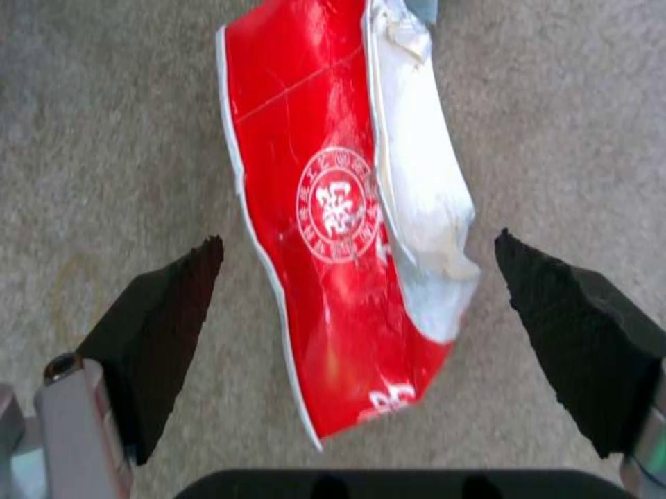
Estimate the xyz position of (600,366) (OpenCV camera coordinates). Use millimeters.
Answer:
(63, 21, 78)

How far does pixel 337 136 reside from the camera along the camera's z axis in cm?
14.3

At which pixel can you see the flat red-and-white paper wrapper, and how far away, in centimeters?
(333, 229), 14.7 centimeters

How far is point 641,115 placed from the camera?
0.476 feet

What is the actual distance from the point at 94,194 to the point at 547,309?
0.801 ft

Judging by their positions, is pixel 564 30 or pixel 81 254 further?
pixel 81 254

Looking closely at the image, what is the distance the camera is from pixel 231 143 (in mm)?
164

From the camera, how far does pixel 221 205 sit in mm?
193

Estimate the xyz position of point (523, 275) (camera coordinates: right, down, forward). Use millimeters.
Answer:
(60, 6, 106)

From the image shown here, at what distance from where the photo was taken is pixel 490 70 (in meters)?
0.158

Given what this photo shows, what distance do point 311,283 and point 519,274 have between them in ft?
0.275

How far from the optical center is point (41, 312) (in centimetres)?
22.6

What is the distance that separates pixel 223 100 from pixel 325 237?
0.072 meters

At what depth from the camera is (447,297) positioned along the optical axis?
118 mm

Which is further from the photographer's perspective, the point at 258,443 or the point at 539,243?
the point at 258,443

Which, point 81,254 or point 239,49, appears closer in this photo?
point 239,49

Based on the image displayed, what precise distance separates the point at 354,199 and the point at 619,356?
95 mm

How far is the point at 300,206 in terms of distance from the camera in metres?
0.151
